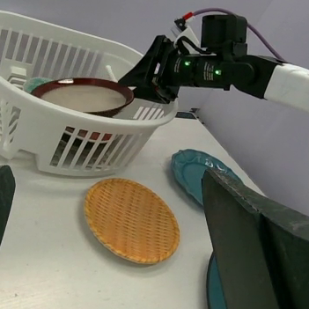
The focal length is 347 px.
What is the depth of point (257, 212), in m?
0.09
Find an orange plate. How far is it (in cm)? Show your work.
Position in the image: (133, 220)
Edge pixels: (92, 186), (170, 255)
Apparent size = √((170 − 92)² + (255 − 186)²) = 104 px
True size ≈ 17.5 cm
Distance from the camera = focal length × true size / apparent size = 347 × 17.5 / 104 = 58.4 cm
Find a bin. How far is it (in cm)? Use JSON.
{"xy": [20, 97], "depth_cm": 49.8}
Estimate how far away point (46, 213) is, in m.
0.55
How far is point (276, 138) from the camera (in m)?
0.92
